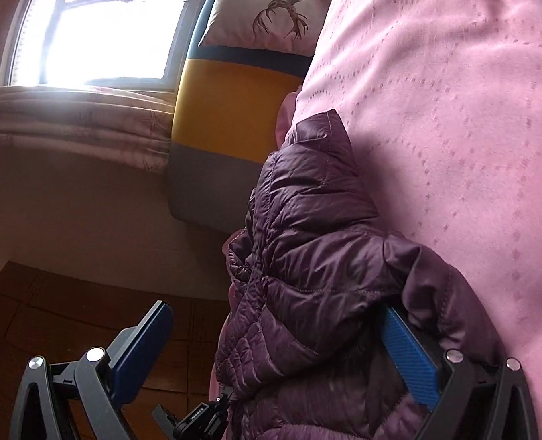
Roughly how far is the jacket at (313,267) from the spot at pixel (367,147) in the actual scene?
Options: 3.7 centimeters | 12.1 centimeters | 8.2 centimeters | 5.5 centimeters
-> 12.1 centimeters
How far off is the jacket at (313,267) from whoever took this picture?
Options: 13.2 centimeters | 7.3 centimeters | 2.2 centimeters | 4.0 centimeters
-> 13.2 centimeters
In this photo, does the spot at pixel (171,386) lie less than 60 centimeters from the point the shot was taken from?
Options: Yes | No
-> No
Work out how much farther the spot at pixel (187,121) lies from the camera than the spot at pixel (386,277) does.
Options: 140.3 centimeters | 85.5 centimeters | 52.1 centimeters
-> 85.5 centimeters
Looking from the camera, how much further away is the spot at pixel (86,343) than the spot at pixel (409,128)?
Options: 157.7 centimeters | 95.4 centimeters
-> 95.4 centimeters
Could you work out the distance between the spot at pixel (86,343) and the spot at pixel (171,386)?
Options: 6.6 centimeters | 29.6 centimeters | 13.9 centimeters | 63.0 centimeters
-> 63.0 centimeters
